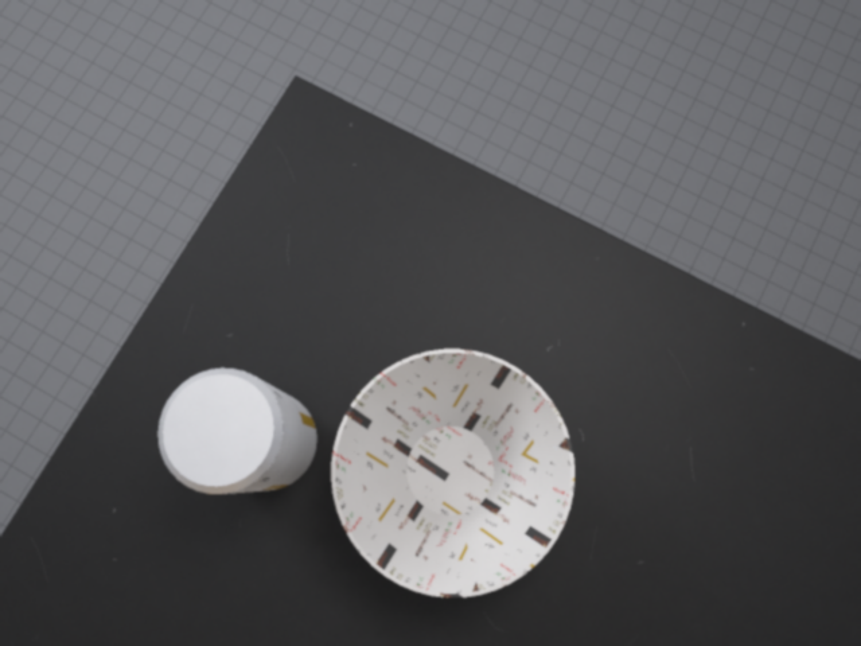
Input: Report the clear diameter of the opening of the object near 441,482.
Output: Around 5.4 in
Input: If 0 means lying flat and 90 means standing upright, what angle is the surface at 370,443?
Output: Around 61 degrees
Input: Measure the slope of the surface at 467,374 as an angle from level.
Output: Around 62 degrees
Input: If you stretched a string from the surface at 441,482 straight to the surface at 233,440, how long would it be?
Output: Around 6.4 in
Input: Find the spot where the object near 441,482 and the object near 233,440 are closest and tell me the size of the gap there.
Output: Around 0.9 in
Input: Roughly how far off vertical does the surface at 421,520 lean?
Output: Around 30 degrees
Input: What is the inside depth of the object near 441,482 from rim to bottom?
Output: Around 2.8 in
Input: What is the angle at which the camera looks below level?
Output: Around 78 degrees
